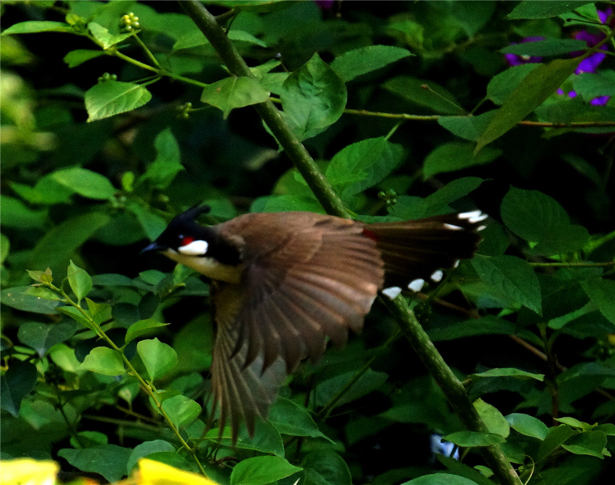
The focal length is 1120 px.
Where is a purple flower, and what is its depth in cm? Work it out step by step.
Pixel: (521, 57)
Opposite edges: (509, 64), (544, 38)
Apparent span = sqrt((544 - 509)^2 + (64 - 38)^2) = 44 px
Real span ≈ 3.2 cm
Distance from the camera = focal length * real span / apparent span = 1120 * 3.2 / 44 = 81.5 cm
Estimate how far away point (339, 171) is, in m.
0.643
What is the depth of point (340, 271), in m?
0.584
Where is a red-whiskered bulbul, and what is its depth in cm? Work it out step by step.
Pixel: (301, 288)
Opposite edges: (217, 320), (485, 216)
Apparent span = sqrt((485 - 217)^2 + (320 - 216)^2) = 287 px
Real span ≈ 15.5 cm
Distance from the camera = focal length * real span / apparent span = 1120 * 15.5 / 287 = 60.5 cm
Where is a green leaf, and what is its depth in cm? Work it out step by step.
Pixel: (527, 96)
Opposite edges: (475, 150), (580, 57)
Apparent span = sqrt((580 - 475)^2 + (150 - 57)^2) = 140 px
Real span ≈ 7.5 cm
Distance from the camera = focal length * real span / apparent span = 1120 * 7.5 / 140 = 60.0 cm
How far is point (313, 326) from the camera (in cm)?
55.7
